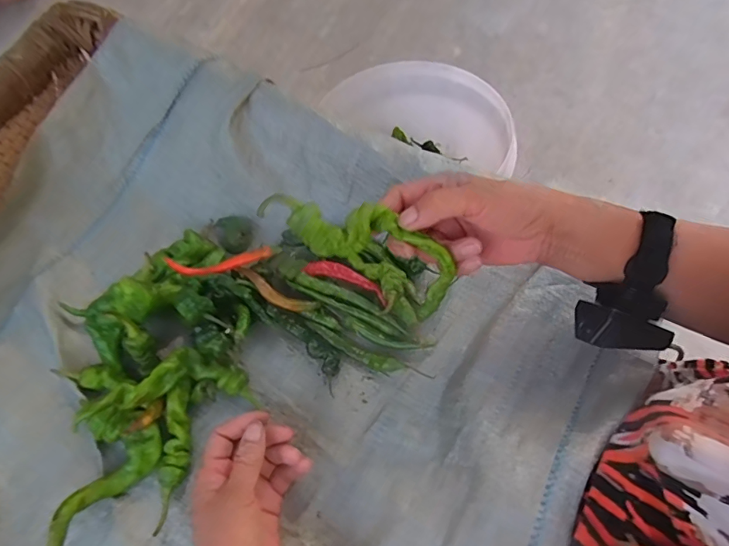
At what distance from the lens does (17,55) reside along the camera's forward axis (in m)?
0.437

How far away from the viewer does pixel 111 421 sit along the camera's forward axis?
0.376 m

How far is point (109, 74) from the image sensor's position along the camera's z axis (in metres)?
0.468

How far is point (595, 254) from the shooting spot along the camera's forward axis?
33.6 cm

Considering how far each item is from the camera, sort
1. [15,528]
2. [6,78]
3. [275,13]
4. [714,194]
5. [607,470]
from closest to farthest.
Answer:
[607,470]
[15,528]
[6,78]
[714,194]
[275,13]

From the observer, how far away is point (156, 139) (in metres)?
0.483

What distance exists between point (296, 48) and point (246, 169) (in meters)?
1.061

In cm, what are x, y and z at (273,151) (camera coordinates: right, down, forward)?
(-9.4, -12.6, 47.2)

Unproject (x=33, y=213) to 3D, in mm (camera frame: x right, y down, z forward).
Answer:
(-328, -59, 452)

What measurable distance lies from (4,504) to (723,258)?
579 mm

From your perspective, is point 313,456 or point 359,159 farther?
point 359,159

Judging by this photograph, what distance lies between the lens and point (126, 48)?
463 millimetres

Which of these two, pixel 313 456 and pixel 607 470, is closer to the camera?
pixel 607 470

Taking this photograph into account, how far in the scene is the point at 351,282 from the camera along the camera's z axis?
0.449m

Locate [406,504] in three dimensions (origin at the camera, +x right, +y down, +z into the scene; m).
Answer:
(0.033, 0.181, 0.356)

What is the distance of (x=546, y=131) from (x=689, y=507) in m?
1.088

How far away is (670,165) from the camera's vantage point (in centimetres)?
108.8

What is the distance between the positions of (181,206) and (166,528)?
1.015 ft

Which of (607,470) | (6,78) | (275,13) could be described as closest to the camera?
(607,470)

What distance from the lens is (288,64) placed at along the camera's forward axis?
4.512 ft

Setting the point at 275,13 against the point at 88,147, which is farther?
the point at 275,13

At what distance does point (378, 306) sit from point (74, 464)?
0.967 feet

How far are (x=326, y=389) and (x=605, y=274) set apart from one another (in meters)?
0.252
